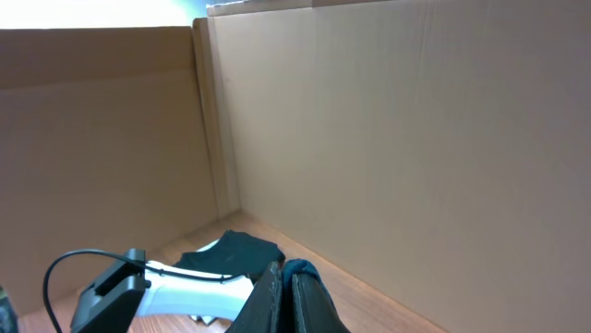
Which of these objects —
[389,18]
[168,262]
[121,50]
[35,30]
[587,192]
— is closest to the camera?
[587,192]

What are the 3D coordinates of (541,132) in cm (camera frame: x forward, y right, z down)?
(46.7, 39.3, -5.2)

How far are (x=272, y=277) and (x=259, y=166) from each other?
1.020m

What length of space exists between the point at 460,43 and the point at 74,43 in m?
0.897

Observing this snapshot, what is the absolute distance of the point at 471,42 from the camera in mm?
490

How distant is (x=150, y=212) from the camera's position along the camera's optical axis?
1.041 metres

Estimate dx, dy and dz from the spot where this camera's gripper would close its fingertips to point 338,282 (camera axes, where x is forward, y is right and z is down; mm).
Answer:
(824, 141, 324)

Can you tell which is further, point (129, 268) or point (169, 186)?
point (169, 186)

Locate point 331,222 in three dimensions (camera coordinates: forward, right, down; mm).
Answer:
(919, 118, 174)

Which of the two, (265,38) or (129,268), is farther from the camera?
(265,38)

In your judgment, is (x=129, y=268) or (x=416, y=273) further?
(x=416, y=273)

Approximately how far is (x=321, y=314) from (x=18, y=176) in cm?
99.6

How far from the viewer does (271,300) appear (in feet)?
0.225

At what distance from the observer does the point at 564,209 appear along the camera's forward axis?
1.583 feet

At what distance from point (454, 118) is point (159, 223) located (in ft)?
3.233

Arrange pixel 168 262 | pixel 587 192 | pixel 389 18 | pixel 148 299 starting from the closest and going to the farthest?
1. pixel 148 299
2. pixel 587 192
3. pixel 389 18
4. pixel 168 262

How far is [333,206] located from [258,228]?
0.419m

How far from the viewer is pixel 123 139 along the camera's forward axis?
916mm

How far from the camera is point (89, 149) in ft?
2.806

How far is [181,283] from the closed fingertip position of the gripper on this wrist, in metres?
0.392

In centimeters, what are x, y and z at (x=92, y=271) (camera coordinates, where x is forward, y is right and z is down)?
(95.0, -63.9, 33.9)

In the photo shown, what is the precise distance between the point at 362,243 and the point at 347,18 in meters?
0.584

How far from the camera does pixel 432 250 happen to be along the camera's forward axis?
0.693 metres

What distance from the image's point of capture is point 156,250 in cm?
109.2

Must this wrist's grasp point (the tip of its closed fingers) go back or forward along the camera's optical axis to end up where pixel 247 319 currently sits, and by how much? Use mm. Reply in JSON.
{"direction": "back", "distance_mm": 34}

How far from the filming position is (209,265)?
3.093 ft

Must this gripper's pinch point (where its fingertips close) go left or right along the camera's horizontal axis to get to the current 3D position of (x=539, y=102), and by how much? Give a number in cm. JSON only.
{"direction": "right", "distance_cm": 37.9}
